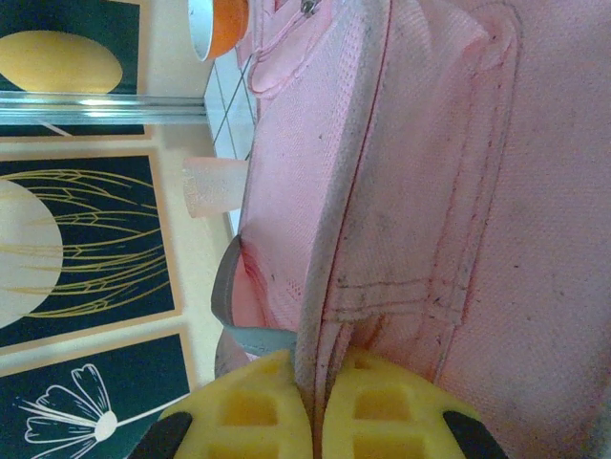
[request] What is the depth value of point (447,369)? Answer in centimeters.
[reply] ~11.0cm
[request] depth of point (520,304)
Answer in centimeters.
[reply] ~10.7cm
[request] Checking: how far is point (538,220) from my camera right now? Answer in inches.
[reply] ~4.2in
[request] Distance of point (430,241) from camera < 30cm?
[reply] yes
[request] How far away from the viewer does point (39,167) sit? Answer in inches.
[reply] ~25.9in
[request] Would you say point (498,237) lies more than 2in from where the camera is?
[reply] yes
